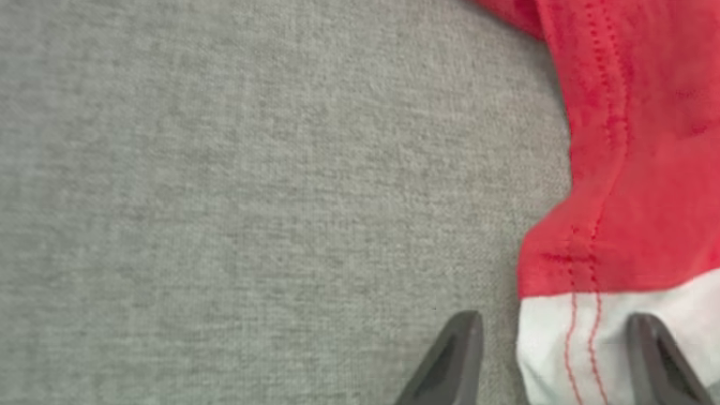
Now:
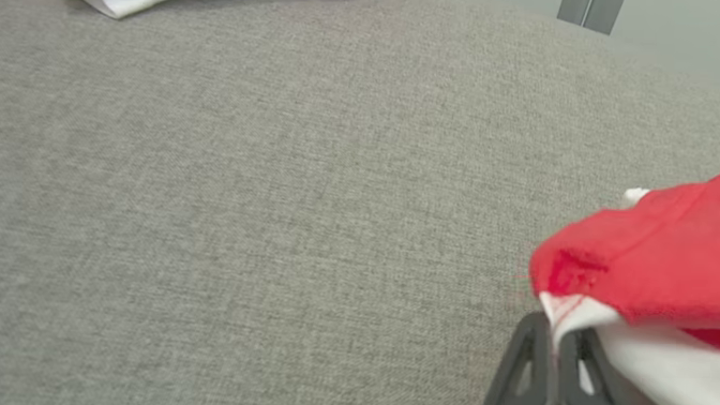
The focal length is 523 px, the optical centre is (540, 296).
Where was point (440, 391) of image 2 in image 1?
[32, 112]
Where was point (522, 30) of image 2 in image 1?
out of view
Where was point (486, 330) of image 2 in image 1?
[124, 33]
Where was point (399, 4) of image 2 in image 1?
out of view
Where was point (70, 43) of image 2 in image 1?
out of view
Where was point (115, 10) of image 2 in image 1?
out of view
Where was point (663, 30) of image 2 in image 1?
out of view
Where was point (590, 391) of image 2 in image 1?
on the gripper
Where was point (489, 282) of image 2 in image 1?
out of view
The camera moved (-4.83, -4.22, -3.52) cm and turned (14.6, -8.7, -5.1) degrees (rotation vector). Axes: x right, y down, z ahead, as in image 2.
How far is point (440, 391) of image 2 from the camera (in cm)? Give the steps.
Same point in image 1: (32, 112)
Lens distortion: too large to triangulate
Depth ≈ 14.7 cm
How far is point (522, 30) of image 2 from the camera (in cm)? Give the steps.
Same point in image 1: out of view, so can't triangulate
Depth ≈ 32.3 cm
